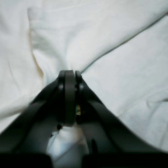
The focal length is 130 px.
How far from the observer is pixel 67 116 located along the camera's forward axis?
0.100 meters

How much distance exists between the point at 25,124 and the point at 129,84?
0.344ft

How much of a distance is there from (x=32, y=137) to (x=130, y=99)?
0.333 ft

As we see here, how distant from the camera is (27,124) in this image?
0.061 m

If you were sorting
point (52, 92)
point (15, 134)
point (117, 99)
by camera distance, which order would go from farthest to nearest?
point (117, 99) > point (52, 92) > point (15, 134)

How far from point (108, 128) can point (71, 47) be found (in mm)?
92

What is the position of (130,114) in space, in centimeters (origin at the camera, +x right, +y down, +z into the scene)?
(4.5, 3.0, 12.8)

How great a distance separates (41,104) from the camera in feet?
0.252

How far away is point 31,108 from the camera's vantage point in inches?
2.87

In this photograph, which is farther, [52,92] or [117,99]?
[117,99]

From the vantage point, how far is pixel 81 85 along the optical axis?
3.89 inches

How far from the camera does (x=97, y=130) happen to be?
2.86 inches

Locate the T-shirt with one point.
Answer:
[117, 70]

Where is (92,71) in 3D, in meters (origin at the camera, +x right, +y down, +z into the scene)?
(0.008, -0.012, 0.131)

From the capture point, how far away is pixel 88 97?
89 millimetres

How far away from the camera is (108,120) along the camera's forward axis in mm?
70

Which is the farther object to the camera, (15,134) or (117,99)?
(117,99)
